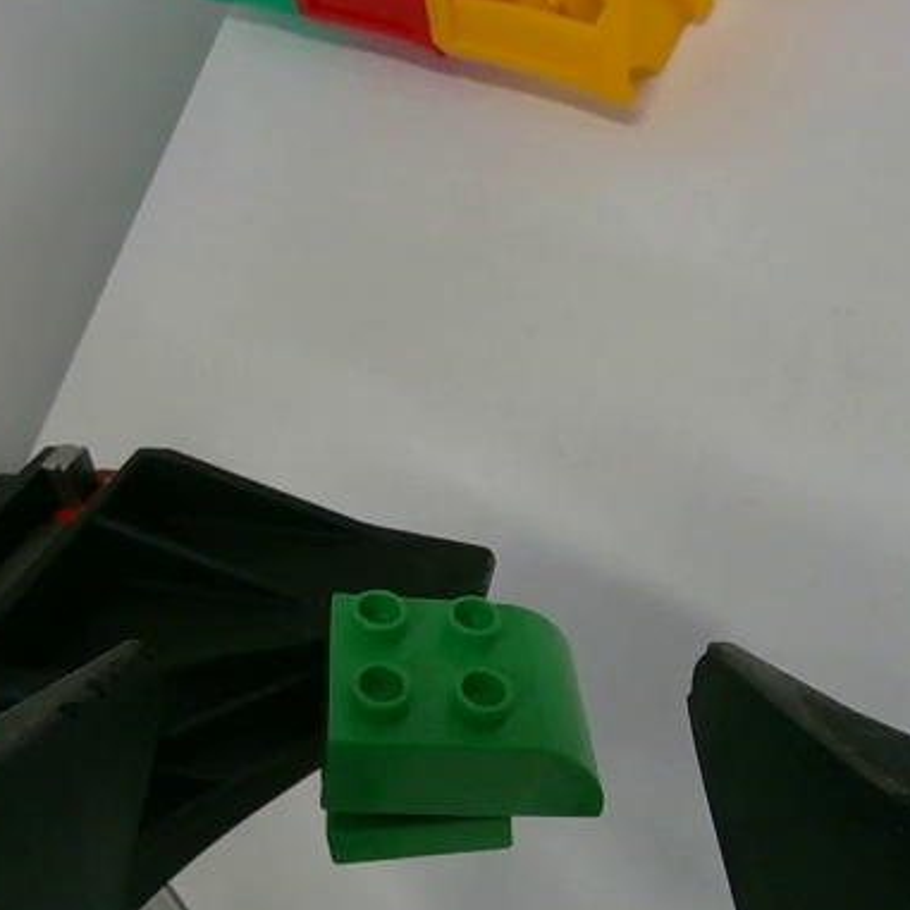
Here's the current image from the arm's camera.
Tell me the width of the green brick at (455, 691) in the real world. 4.1 cm
distance from camera to the green brick at (455, 691)? 14.5 cm
